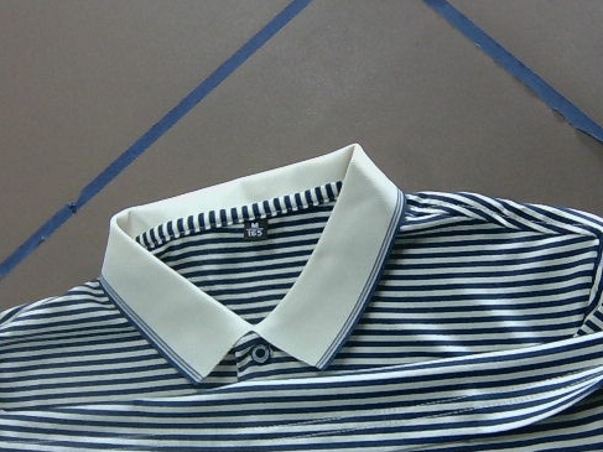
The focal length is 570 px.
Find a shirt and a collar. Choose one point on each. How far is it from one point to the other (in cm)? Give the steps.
Shirt: at (307, 339), depth ≈ 31.2 cm
Collar: at (191, 327), depth ≈ 32.6 cm
Gap in the image plane ≈ 6.8 cm
Depth gap = 32.6 - 31.2 = 1.4 cm
Straight-line distance = √(gap in the image plane² + depth gap²) = √(6.8² + 1.4²) = 6.9 cm
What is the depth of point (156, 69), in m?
0.40
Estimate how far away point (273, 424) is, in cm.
30.2
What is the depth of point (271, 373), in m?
0.31
